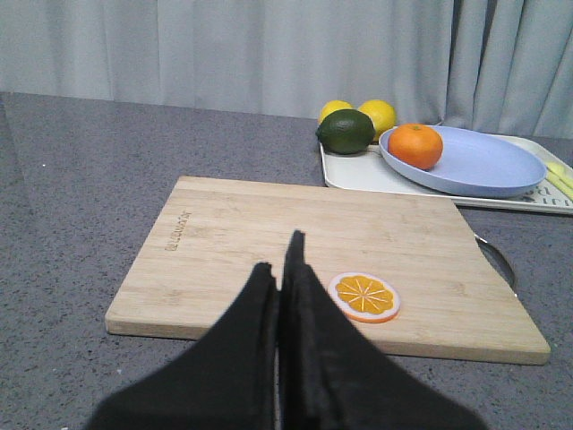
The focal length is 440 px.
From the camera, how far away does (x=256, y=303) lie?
3.73 inches

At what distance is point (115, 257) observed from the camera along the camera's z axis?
15.99 inches

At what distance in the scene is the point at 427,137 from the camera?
600mm

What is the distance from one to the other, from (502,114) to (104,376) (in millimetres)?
803

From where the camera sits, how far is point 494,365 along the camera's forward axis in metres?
0.329

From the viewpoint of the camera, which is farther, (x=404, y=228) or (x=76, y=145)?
(x=76, y=145)

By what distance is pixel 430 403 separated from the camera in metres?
0.062

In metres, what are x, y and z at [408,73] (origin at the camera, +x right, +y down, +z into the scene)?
(0.219, -0.219, 0.795)

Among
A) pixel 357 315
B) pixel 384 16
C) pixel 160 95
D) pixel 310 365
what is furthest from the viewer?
pixel 160 95

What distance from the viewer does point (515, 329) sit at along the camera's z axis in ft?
1.129

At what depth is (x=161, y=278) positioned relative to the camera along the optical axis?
361mm

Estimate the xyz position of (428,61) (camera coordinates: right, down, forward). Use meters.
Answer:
(0.249, -0.235, 0.778)

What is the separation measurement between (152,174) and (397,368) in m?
0.532

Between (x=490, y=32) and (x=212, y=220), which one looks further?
(x=490, y=32)

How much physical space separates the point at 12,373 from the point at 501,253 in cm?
43.4

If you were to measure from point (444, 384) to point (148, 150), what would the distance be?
48.8cm

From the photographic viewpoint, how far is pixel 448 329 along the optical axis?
1.105 ft

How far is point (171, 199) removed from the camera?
1.562 feet

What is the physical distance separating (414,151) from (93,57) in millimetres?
575

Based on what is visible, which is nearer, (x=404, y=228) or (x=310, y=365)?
(x=310, y=365)

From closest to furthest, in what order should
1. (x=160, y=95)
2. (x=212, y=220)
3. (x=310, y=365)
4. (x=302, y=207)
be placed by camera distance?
(x=310, y=365)
(x=212, y=220)
(x=302, y=207)
(x=160, y=95)

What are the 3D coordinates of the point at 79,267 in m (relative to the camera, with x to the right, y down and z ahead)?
(-0.184, 0.064, 0.390)

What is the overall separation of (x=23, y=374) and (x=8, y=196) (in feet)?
0.871
